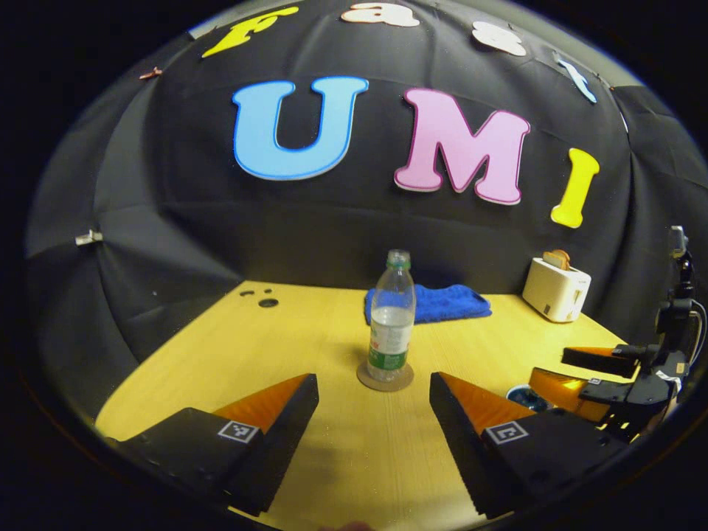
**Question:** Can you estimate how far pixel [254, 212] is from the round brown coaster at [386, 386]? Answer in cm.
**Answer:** Approx. 24.8 cm.

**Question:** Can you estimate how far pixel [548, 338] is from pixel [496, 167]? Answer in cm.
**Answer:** Approx. 23.5 cm.

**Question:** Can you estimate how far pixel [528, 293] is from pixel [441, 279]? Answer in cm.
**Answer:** Approx. 14.5 cm.

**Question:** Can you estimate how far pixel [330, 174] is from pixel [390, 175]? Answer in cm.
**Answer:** Approx. 6.4 cm.

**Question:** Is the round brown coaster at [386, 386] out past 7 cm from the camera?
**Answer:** Yes.

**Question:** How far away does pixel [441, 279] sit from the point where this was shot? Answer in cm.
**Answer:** Approx. 29.1 cm.

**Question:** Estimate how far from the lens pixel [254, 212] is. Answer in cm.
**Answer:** Approx. 25.8 cm.

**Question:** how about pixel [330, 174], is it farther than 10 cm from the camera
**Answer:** Yes.

